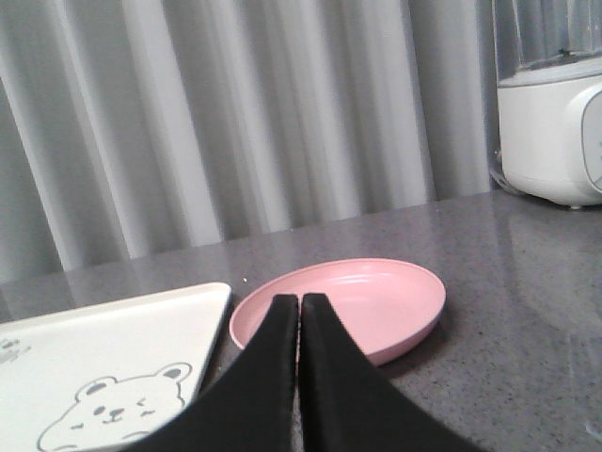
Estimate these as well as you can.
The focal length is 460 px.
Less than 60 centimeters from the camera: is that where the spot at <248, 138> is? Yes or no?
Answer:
no
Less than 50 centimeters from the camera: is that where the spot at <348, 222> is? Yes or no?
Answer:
no
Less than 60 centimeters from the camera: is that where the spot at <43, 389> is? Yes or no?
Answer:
yes
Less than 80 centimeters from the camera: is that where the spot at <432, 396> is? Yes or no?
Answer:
yes
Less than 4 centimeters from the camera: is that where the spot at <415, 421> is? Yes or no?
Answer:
no
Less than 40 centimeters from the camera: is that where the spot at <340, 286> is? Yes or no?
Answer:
no
